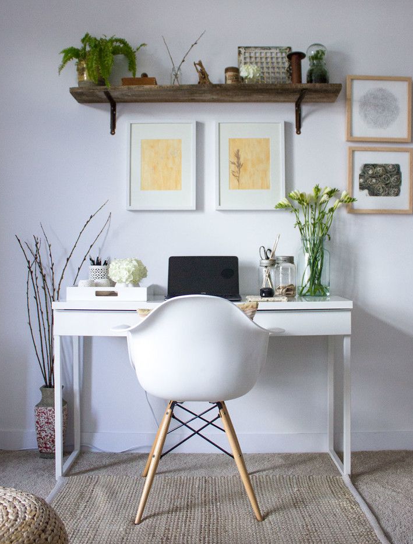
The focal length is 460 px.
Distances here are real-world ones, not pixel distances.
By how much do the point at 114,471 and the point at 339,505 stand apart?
1.00 meters

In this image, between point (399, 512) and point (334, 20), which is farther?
point (334, 20)

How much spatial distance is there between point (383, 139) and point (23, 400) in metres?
2.32

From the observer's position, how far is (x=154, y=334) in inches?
62.0

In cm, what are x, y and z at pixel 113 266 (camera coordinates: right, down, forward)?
(-42, -2, 208)

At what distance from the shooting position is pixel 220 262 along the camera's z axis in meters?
2.28

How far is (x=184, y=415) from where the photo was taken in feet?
7.83

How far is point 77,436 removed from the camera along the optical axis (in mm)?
2336

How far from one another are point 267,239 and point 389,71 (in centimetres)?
108

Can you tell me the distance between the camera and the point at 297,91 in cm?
224

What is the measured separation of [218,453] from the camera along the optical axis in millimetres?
2349

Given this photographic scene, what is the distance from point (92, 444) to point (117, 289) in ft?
3.01

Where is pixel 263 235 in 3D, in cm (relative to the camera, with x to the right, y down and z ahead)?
(30, -19, 239)

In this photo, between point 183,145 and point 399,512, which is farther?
point 183,145

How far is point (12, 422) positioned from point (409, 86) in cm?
270

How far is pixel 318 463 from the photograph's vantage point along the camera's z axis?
2234 mm

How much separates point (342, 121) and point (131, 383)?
1755 mm

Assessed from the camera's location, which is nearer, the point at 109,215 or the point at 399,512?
the point at 399,512

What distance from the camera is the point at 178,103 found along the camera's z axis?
2.39 meters

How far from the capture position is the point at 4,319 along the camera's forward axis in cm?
241

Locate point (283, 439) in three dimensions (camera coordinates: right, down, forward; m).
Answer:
(0.40, 0.87, 2.39)
